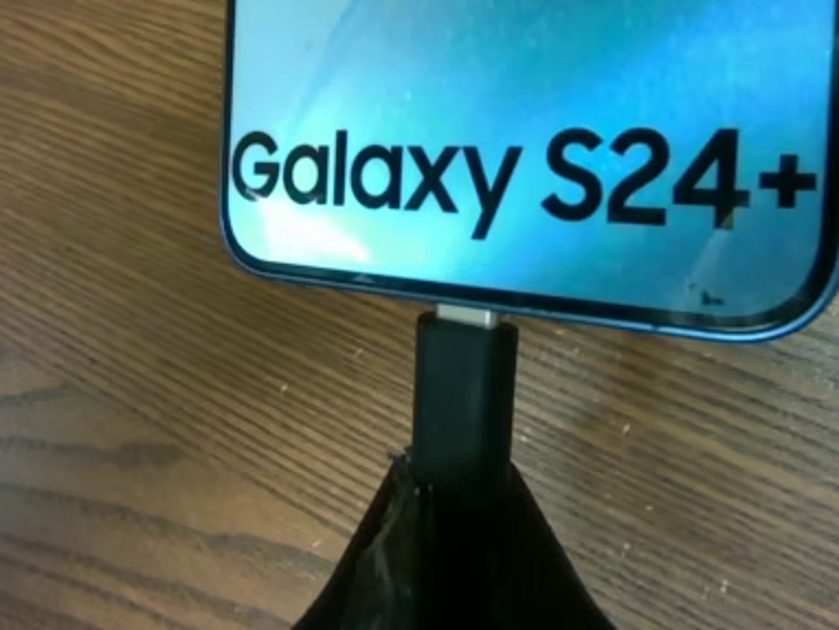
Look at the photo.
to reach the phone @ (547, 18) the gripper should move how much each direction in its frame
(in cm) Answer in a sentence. I'd say 1 cm to the right, 6 cm up and 0 cm forward.
